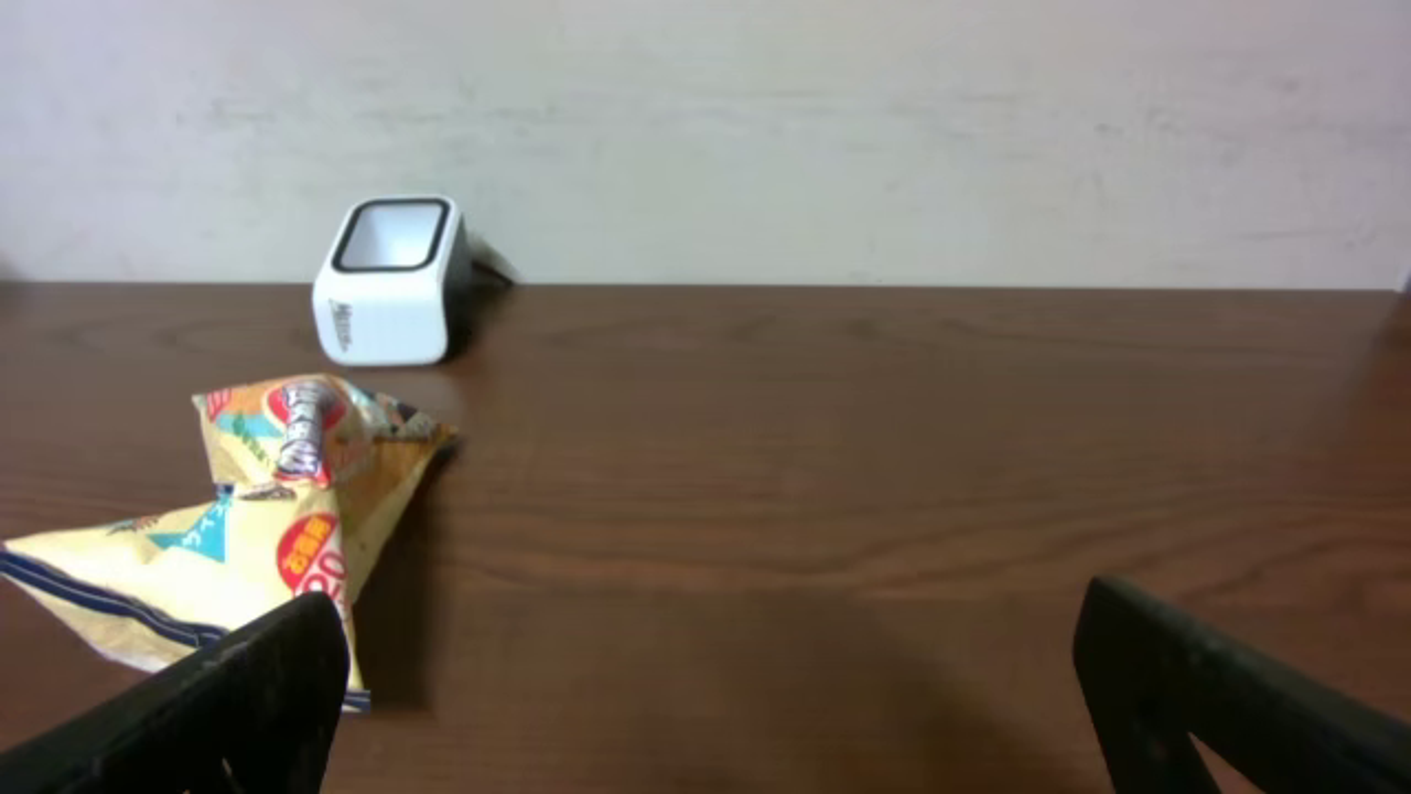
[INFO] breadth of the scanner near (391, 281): 8.7 centimetres
